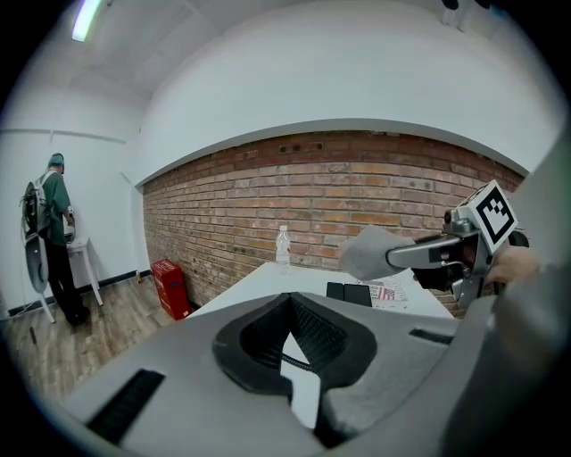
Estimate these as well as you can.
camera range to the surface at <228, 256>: 87.4 cm
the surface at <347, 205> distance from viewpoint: 59.5 cm
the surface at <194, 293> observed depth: 112.0 cm
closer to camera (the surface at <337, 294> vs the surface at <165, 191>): the surface at <337, 294>
